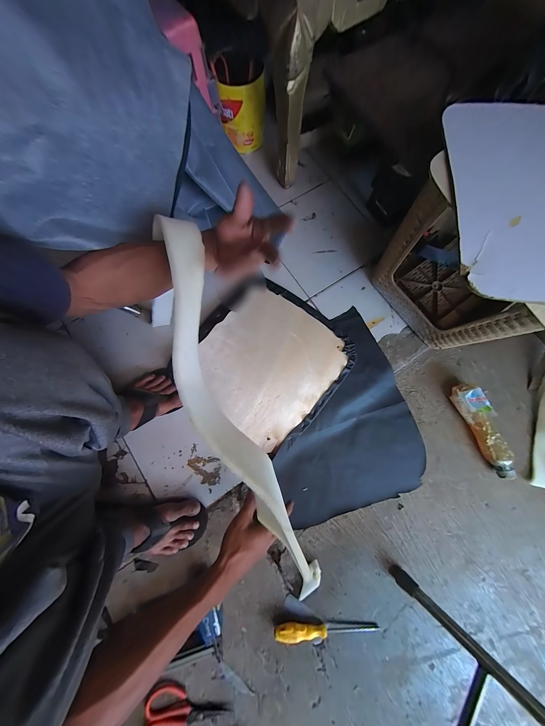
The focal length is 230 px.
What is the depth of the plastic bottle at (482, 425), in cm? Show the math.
Edge pixels: (460, 383), (514, 478)
Actual size across the view ≈ 26.7 cm
Size in the image = √((514 − 460)² + (478 − 383)²) = 109 px
Depth = focal length × actual size ÷ size in the image = 230 × 26.7 ÷ 109 = 56.3 cm
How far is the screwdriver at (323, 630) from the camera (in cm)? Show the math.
Edge pixels: (273, 630), (379, 630)
Actual size across the view ≈ 22.0 cm
Size in the image = 379 − 273 = 106 px
Depth = focal length × actual size ÷ size in the image = 230 × 22.0 ÷ 106 = 47.7 cm
